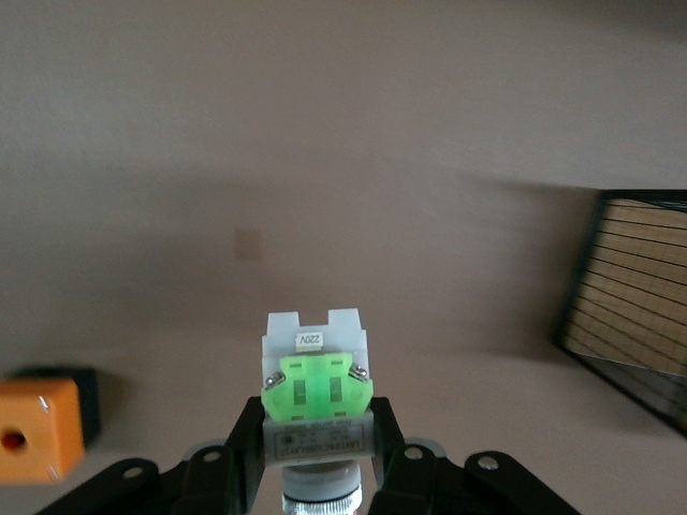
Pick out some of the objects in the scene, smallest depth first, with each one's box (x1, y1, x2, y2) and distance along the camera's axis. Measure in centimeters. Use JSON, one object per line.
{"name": "orange plastic box", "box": [0, 378, 85, 483], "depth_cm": 34.6}
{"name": "black wire basket", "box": [555, 190, 687, 436], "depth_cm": 35.4}

